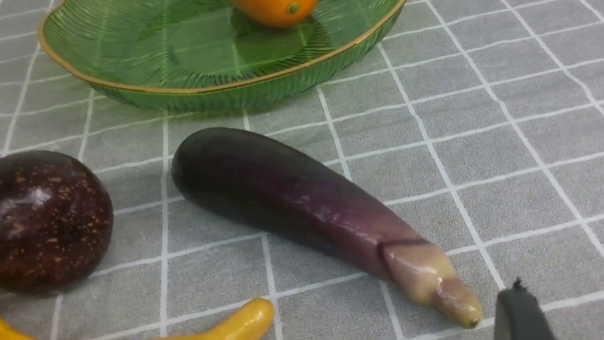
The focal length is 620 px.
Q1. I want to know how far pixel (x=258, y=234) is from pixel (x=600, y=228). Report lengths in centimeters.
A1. 15.7cm

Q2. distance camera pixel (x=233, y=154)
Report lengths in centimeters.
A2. 29.2cm

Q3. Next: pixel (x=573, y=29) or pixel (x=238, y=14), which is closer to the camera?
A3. pixel (x=573, y=29)

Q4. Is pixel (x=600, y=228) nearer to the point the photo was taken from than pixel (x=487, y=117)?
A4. yes

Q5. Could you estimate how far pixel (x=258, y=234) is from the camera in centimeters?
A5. 30.1cm

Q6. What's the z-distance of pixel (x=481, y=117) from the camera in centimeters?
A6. 33.9cm

